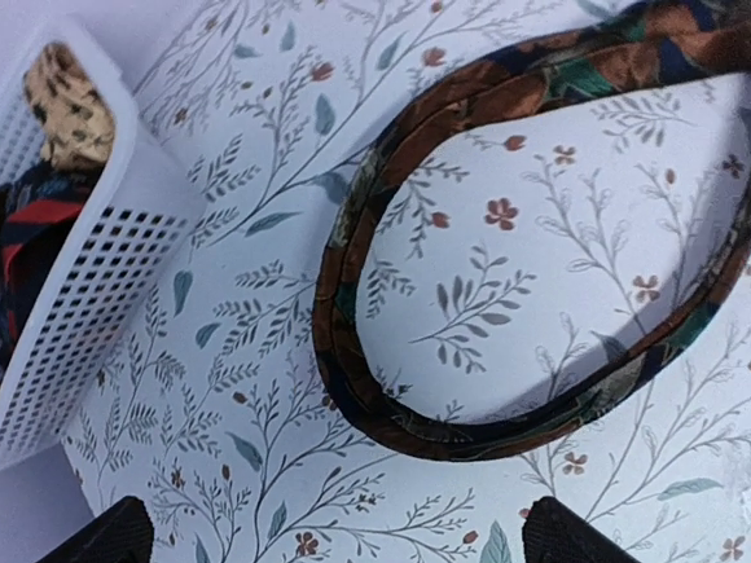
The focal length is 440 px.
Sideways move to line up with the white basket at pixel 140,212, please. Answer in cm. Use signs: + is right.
-10.9
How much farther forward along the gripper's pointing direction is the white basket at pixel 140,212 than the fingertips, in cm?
16.1
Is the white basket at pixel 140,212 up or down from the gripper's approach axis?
up
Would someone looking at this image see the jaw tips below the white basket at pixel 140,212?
yes
